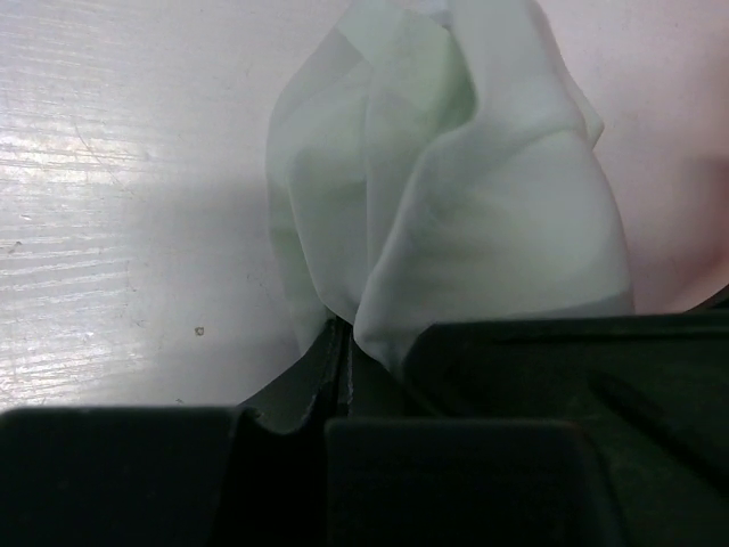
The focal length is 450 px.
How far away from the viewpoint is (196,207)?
0.432ft

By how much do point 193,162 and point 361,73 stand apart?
59 millimetres

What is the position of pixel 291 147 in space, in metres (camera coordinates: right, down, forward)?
(-0.022, -0.040, 0.137)

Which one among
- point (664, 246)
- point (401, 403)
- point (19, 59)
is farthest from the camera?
point (664, 246)

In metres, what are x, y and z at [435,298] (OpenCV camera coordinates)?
(0.023, 0.007, 0.143)

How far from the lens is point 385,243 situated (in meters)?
0.147

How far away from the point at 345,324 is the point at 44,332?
84 millimetres

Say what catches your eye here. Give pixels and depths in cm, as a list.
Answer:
- bra (478,205): 14.5 cm

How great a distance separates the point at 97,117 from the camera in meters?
0.119

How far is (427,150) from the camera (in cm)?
14.5

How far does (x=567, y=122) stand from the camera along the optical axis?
0.153 meters

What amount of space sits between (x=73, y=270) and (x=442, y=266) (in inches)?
4.24

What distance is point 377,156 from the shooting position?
142 mm

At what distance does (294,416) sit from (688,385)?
0.217 feet

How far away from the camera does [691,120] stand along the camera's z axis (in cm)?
20.1

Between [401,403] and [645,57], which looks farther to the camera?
[645,57]

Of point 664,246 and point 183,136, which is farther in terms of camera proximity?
point 664,246

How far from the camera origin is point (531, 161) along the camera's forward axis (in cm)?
14.7
